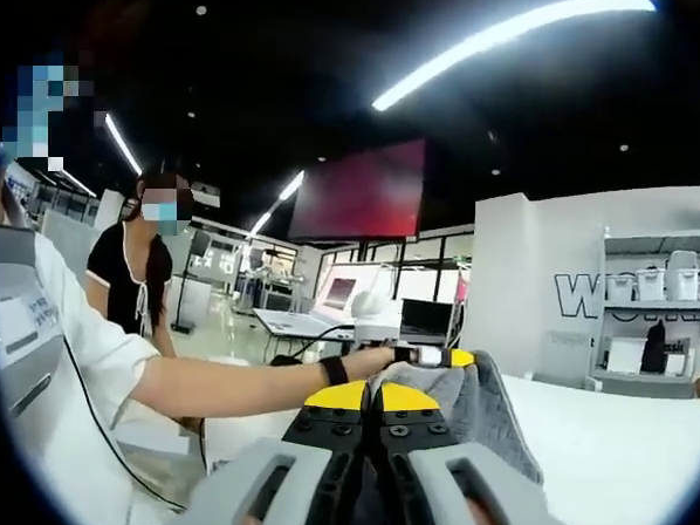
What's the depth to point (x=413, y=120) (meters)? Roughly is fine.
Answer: 2.18 m.
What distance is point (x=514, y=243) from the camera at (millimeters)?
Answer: 2360 mm.
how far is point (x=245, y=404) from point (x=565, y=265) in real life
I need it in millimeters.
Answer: 2946 mm.
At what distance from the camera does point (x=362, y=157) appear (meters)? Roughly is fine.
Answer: 0.87 m.
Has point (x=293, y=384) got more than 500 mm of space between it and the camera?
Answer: No.
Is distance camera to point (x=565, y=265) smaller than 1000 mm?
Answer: No.
